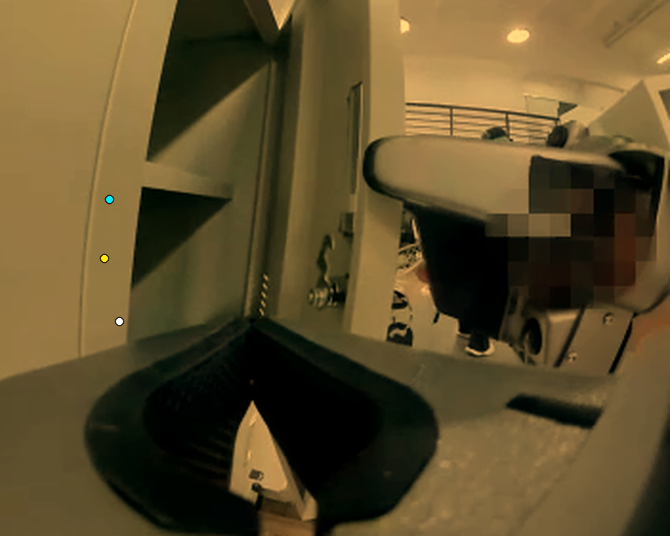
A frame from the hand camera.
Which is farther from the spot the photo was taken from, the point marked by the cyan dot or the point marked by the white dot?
point marked by the white dot
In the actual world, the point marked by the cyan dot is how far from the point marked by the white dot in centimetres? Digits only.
5.7
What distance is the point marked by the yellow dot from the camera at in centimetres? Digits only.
9.1
